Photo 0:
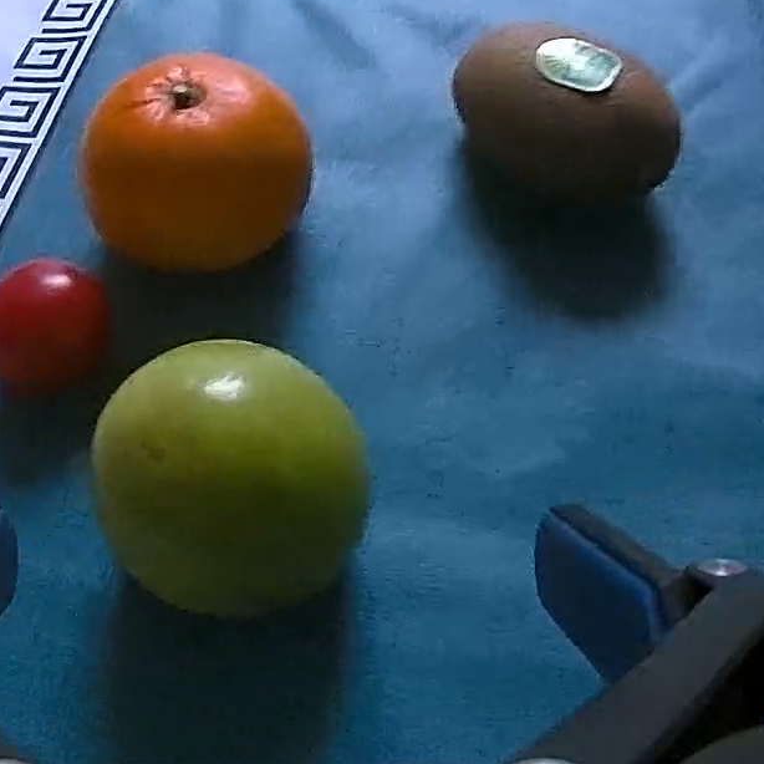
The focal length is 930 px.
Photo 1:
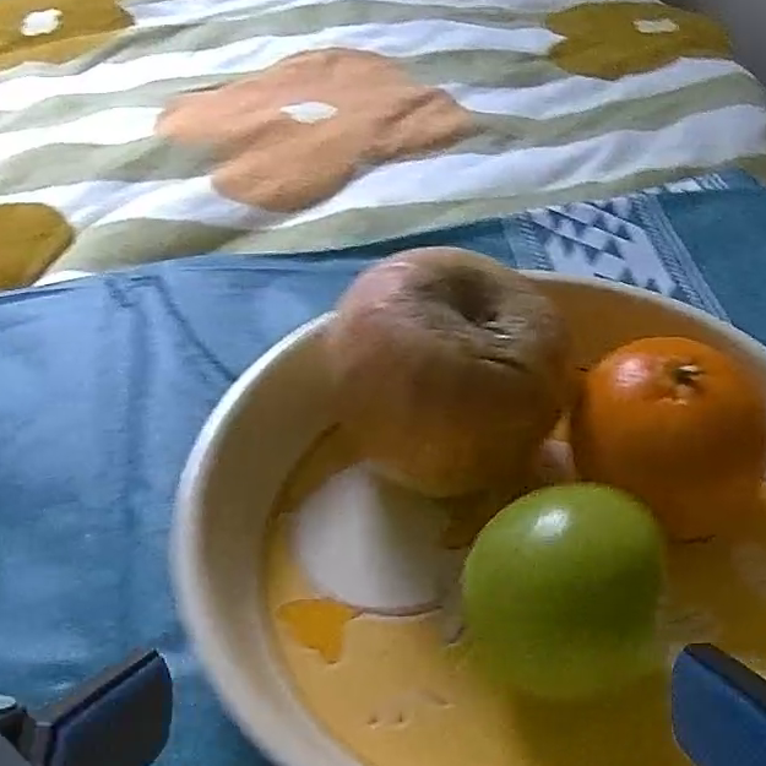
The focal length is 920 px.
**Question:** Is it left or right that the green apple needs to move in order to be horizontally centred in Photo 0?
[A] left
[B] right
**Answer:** B

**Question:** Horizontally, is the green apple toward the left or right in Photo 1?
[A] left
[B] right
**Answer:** B

